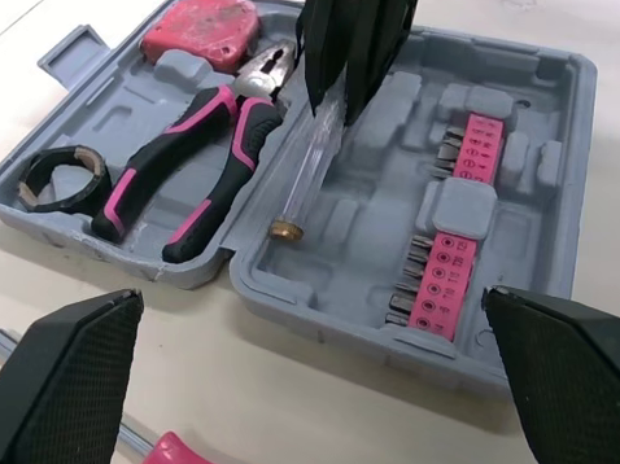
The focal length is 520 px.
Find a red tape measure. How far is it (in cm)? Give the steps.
Pixel: (204, 27)
Endpoints: (153, 24), (257, 37)
Size in pixels = √((257 - 153)² + (37 - 24)²) = 105 px
Actual size ≈ 6.5 cm
Depth = focal length × actual size / size in pixels = 520 × 6.5 / 105 = 32.2 cm
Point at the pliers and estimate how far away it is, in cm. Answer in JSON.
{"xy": [226, 192], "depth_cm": 22.5}
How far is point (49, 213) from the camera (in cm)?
23.3
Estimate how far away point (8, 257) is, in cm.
24.2
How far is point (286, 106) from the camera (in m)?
0.26
